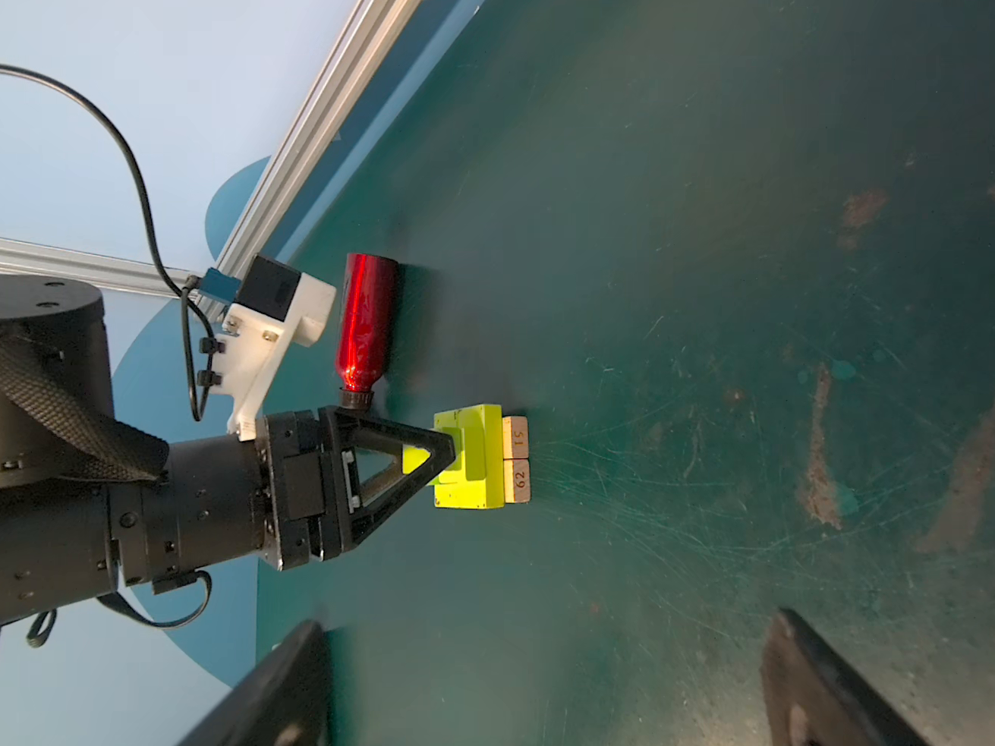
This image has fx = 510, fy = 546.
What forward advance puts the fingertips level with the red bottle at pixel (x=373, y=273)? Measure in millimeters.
It's 383 mm.
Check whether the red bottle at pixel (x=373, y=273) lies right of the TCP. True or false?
False
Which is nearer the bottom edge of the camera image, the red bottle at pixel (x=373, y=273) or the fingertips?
The fingertips are closer to the bottom edge than the red bottle at pixel (x=373, y=273).
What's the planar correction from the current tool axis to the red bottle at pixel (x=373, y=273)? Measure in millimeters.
It's 138 mm to the left and 60 mm down.
